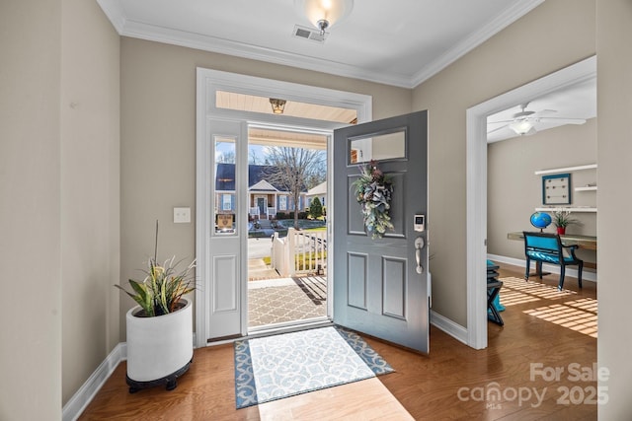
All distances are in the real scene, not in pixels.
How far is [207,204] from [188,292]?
0.79 m

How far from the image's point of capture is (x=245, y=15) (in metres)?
2.11

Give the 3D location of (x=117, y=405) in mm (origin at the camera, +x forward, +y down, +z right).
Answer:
(1697, 1277, -1300)

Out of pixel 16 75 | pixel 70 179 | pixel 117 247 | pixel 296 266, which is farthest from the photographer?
pixel 296 266

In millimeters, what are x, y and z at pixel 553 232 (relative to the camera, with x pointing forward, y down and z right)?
(5145, 430, 4702)

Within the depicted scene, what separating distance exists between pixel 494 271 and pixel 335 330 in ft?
6.08

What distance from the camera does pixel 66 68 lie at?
1.54 m

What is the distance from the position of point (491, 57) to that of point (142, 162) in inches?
125

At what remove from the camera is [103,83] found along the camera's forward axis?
1.95 meters

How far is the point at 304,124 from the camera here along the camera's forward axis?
2.75 m

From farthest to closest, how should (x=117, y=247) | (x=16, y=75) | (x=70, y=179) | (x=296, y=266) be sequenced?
(x=296, y=266) → (x=117, y=247) → (x=70, y=179) → (x=16, y=75)

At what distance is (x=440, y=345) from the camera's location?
8.05ft

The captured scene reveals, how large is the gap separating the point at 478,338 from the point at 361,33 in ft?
9.73

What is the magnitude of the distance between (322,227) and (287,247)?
3.90 feet

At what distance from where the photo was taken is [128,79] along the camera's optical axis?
7.30 ft

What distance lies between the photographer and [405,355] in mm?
2299

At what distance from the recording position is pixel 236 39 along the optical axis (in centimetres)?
242

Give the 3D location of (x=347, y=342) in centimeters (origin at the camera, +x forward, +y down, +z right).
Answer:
(250, 127, 30)

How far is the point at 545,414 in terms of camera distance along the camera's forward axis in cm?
163

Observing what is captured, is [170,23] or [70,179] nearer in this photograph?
[70,179]

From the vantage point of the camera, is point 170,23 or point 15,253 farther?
point 170,23

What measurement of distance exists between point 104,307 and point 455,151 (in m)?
3.36

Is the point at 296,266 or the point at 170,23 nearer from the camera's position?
the point at 170,23
